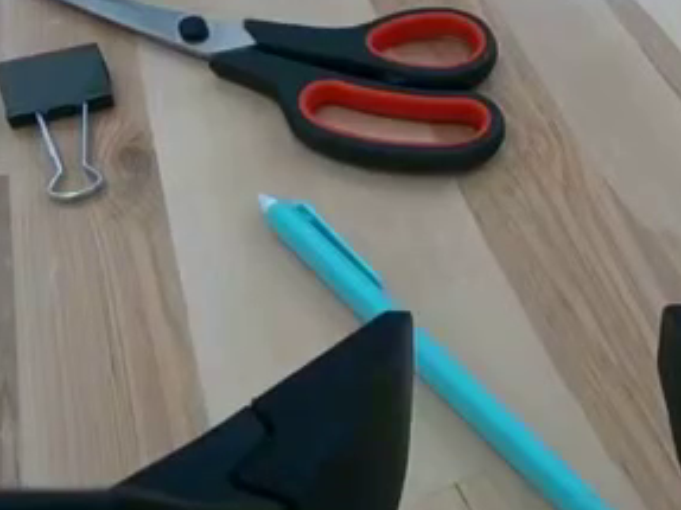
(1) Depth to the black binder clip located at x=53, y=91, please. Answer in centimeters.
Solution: 26.5 centimeters.
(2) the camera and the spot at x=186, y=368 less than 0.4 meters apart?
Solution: Yes.
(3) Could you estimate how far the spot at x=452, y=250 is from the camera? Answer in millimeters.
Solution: About 229 millimeters.
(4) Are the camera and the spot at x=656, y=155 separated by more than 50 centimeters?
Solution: No.
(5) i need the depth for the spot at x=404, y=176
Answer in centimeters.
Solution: Roughly 24.7 centimeters.
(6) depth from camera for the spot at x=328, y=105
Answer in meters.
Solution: Around 0.264 meters.
